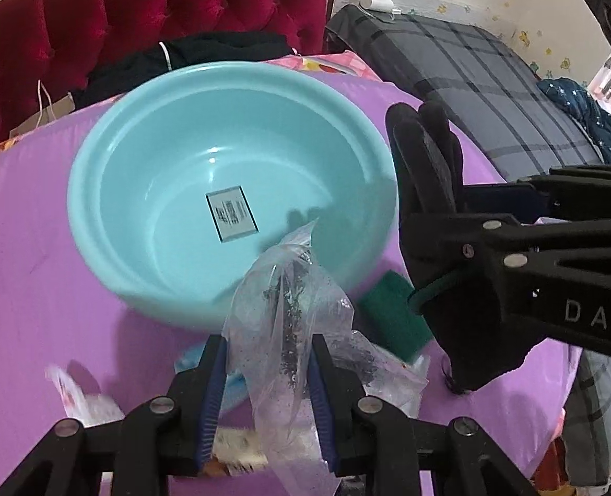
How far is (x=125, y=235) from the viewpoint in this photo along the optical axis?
0.805ft

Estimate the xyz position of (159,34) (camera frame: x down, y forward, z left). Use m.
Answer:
(-0.639, 0.717, 0.401)

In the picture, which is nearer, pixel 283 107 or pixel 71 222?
pixel 71 222

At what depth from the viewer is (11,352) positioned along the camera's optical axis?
7.83 inches

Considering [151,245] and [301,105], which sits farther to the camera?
[301,105]

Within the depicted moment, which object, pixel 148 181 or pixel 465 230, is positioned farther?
pixel 148 181

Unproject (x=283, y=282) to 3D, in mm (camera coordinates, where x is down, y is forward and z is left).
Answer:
(12, 114, 8)

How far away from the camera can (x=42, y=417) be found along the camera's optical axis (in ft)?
0.607

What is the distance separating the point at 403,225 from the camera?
134mm

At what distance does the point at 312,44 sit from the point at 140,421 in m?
1.210

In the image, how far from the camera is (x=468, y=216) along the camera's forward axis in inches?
4.25

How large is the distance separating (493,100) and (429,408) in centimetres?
117.7

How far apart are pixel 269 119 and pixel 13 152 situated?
0.354m

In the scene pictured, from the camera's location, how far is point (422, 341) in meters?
0.277

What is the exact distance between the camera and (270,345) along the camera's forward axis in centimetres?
11.1

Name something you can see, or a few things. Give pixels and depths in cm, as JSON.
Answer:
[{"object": "purple table", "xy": [8, 267], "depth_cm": 23.1}, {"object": "turquoise basin", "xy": [216, 126], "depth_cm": 32.4}]

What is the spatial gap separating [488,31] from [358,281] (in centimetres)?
203.2

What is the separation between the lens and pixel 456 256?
4.32 inches
